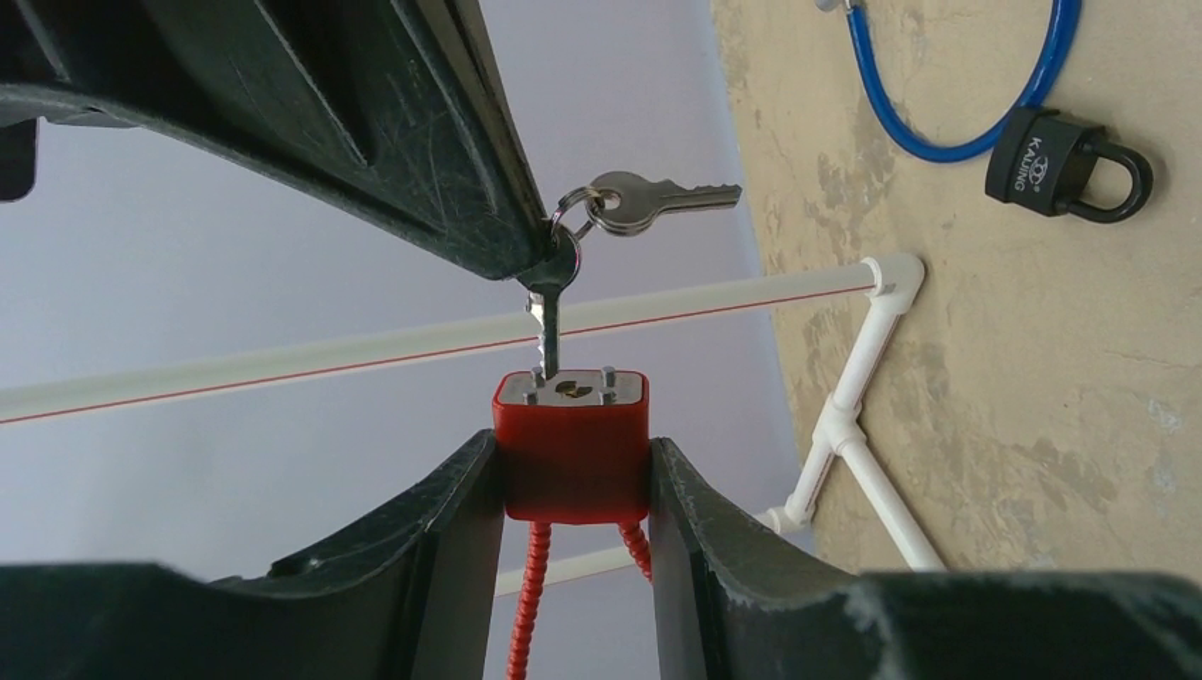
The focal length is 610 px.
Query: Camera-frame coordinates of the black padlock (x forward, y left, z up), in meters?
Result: (0.348, -0.253, 0.113)
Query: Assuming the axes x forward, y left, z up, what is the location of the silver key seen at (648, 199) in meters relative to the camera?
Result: (0.120, -0.007, 0.029)
